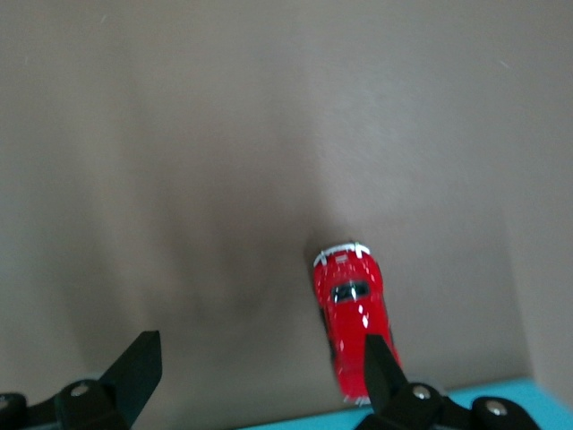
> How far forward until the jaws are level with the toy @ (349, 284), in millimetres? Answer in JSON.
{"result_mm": 55}
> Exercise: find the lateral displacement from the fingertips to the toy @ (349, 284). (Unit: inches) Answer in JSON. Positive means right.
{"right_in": 2.0}
